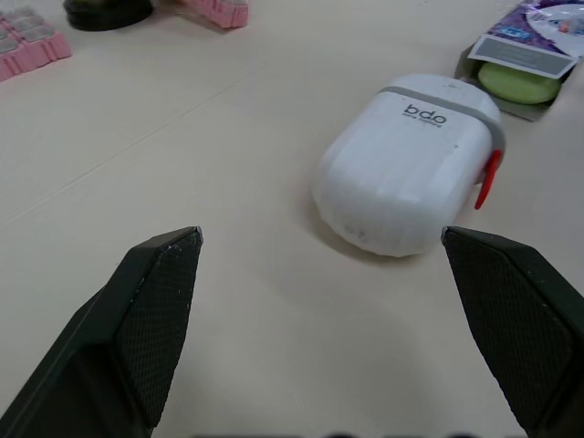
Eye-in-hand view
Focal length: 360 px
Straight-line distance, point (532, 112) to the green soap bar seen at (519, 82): 0.023m.
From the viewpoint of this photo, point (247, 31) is 0.330m away.
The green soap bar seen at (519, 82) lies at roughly 0.223m from the camera.
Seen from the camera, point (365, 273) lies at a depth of 0.155m.
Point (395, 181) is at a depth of 0.140m.
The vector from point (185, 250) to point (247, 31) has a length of 0.300m.
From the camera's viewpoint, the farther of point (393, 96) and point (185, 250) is point (393, 96).
